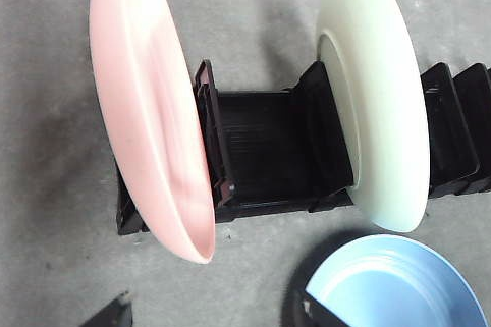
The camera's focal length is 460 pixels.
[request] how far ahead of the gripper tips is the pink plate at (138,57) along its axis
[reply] 115 mm.
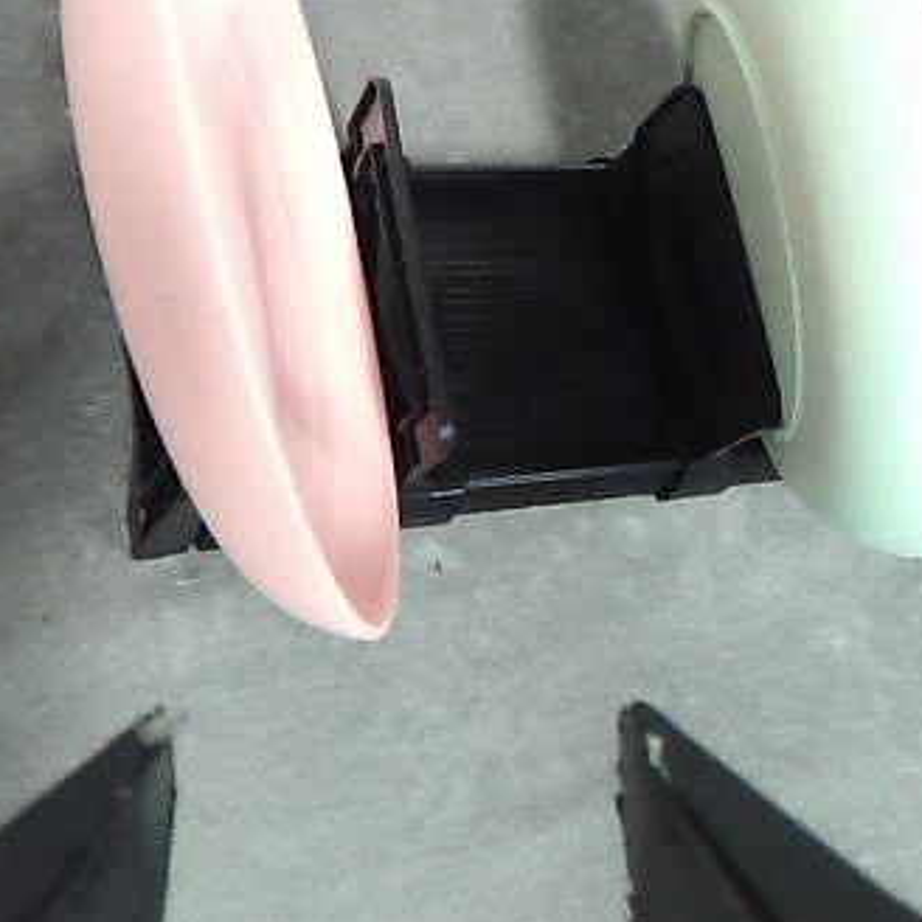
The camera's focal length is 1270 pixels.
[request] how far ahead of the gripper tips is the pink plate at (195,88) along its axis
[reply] 112 mm.
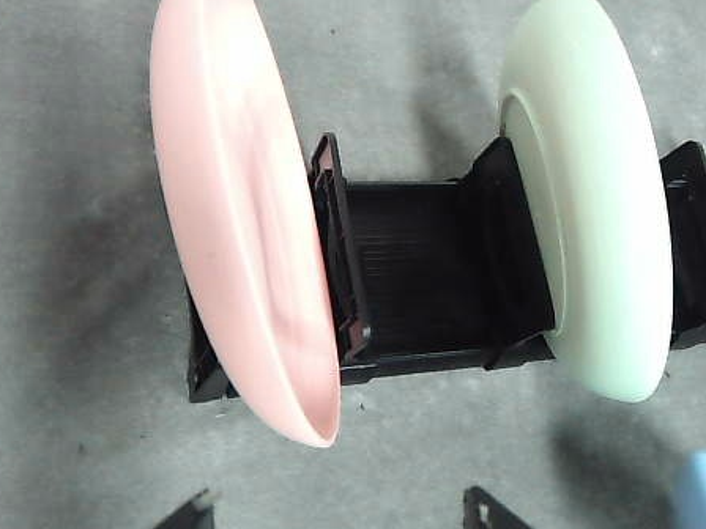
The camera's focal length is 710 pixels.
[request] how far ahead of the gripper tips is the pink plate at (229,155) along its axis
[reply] 109 mm.
